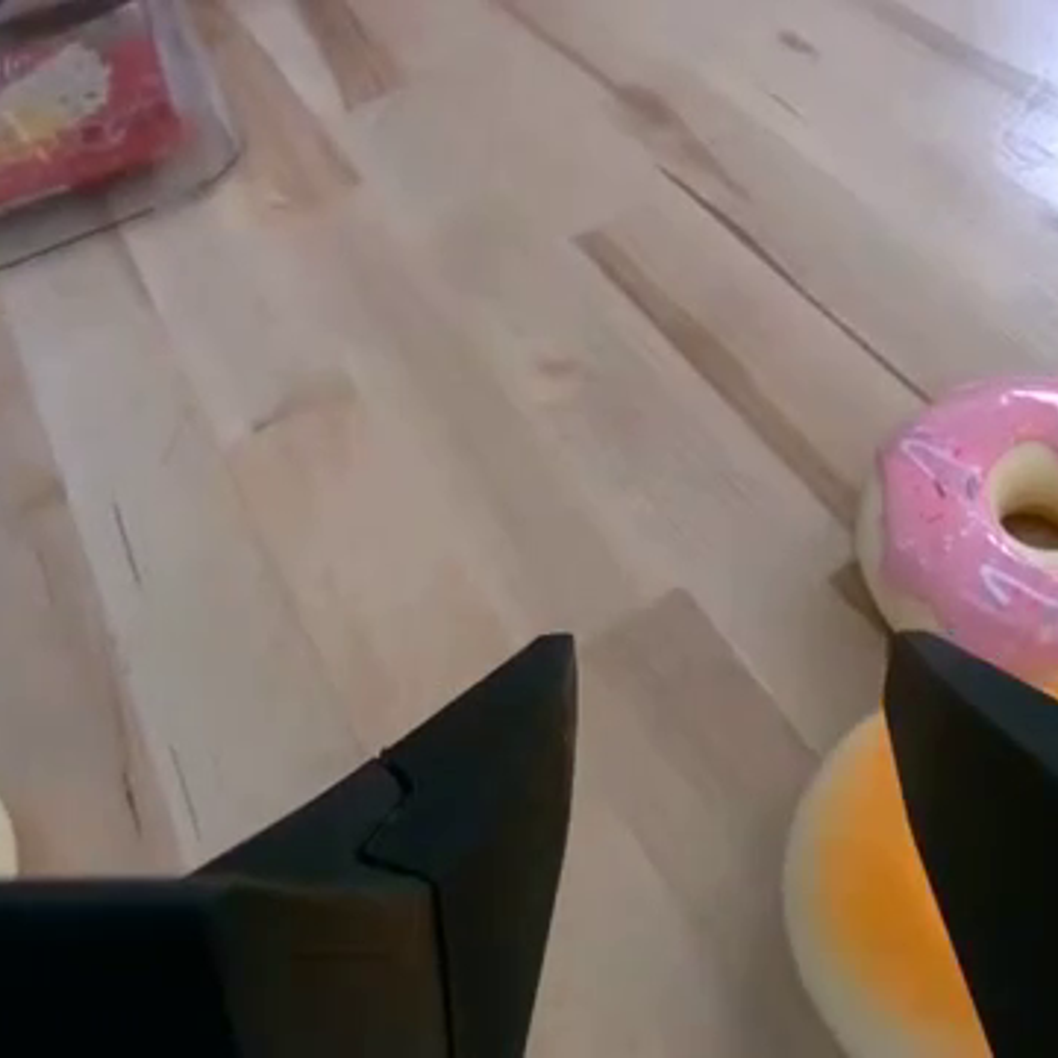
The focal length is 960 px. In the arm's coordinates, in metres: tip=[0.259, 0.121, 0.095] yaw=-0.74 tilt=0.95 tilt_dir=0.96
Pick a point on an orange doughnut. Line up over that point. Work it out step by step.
Orange doughnut: at (886, 865)
Spot straight below the gripper: (798, 871)
Error right in the picture ≈ 0.016 m
Error up in the picture ≈ 0.000 m
Picture right, in the arm's axes = (cos(yaw), sin(yaw)) = (cos(-0.74), sin(-0.74)) = (0.738, -0.674)
Picture up, in the arm's axes = (-sin(yaw), cos(yaw)) = (0.674, 0.738)
Move = error right × picture right + error up × picture up = 0.016 × (0.738, -0.674) + 0.000 × (0.674, 0.738) = (0.012, -0.011) m
New position = tip + move = (0.259, 0.121) + (0.012, -0.011) = (0.271, 0.110) m
Distance to move = √(0.012² + (-0.011)²) = 0.016 m
Already lined up (within 0.02 m)? 0.016 < 0.02, so yes
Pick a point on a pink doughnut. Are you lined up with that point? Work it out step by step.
Pink doughnut: at (1047, 527)
Spot straight below the gripper: (798, 871)
Error right in the picture ≈ 0.067 m
Error up in the picture ≈ 0.084 m
Picture right, in the arm's axes = (cos(yaw), sin(yaw)) = (cos(-0.74), sin(-0.74)) = (0.738, -0.674)
Picture up, in the arm's axes = (-sin(yaw), cos(yaw)) = (0.674, 0.738)
Move = error right × picture right + error up × picture up = 0.067 × (0.738, -0.674) + 0.084 × (0.674, 0.738) = (0.106, 0.017) m
New position = tip + move = (0.259, 0.121) + (0.106, 0.017) = (0.365, 0.138) m
Distance to move = √(0.106² + 0.017²) = 0.107 m
Lined up (within 0.02 m)? 0.107 ≥ 0.02, so no
